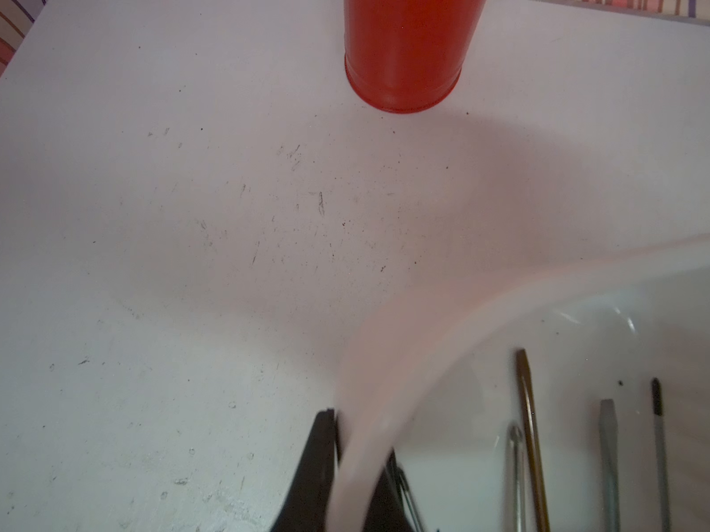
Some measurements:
What's the distance to pixel x=656, y=378 from the camera position?
18.0cm
How far is it from pixel x=570, y=464 over to pixel x=548, y=349?
5.6cm
Is pixel x=361, y=208 less than 40cm away from where the picture was taken? True or false?
True
How far off is pixel x=548, y=349 from whoever took this picture?
18.2cm
From this vantage point, how far off is pixel x=485, y=96?
23.3cm
How long would a straight line from pixel x=485, y=96 to pixel x=516, y=91 be?
2.4cm
what depth is pixel x=570, y=464 at
16.9cm
what is distance of pixel x=222, y=482 to the camera
17.1cm
